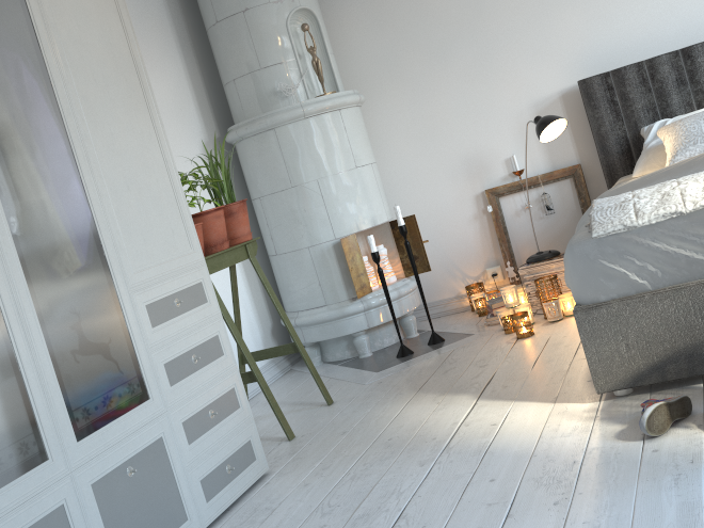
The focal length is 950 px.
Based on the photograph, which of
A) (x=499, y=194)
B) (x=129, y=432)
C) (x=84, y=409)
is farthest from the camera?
(x=499, y=194)

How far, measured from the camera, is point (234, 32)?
479cm

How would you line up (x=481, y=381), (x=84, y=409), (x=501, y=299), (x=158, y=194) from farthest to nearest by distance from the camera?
(x=501, y=299) → (x=481, y=381) → (x=84, y=409) → (x=158, y=194)

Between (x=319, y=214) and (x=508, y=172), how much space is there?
1121 mm

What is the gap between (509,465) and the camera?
8.92 feet

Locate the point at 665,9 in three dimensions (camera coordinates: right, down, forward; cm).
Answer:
(157, -128, 476)

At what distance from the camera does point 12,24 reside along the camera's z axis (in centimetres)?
388

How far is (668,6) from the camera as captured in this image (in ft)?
15.6

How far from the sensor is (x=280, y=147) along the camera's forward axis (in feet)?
15.6

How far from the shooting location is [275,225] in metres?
4.89

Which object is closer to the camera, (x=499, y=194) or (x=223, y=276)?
(x=223, y=276)

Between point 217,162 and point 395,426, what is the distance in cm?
140

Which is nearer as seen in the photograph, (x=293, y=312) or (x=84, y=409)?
(x=84, y=409)

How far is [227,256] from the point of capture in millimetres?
3913

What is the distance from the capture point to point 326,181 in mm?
4777

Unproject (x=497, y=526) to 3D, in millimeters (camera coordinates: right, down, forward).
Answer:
(352, 636, 2330)

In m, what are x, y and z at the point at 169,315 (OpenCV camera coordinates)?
(-0.58, 0.16, 3.00)

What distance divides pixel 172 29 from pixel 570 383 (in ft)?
9.48

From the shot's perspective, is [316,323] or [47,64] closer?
[47,64]

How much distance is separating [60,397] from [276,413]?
134 centimetres

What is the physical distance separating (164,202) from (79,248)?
0.52 meters

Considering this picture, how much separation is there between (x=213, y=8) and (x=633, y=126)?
2214 millimetres

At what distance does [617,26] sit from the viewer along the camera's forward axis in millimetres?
4852
